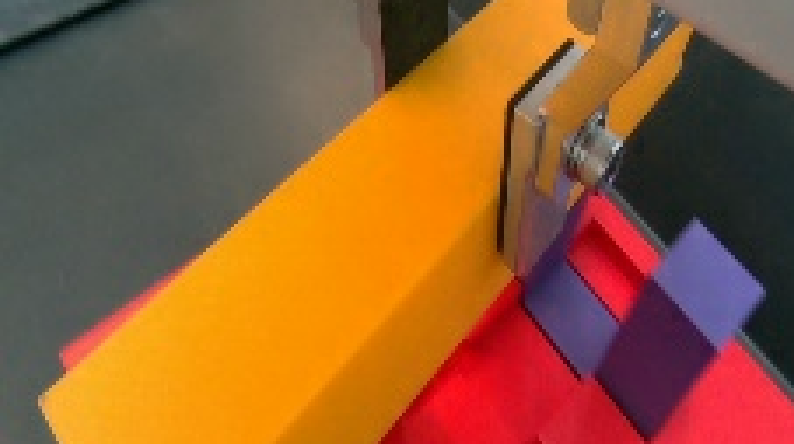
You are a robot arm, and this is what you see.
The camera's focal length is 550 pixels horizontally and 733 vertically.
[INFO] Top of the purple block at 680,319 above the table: 10.9 centimetres
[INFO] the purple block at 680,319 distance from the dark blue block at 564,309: 7.4 centimetres
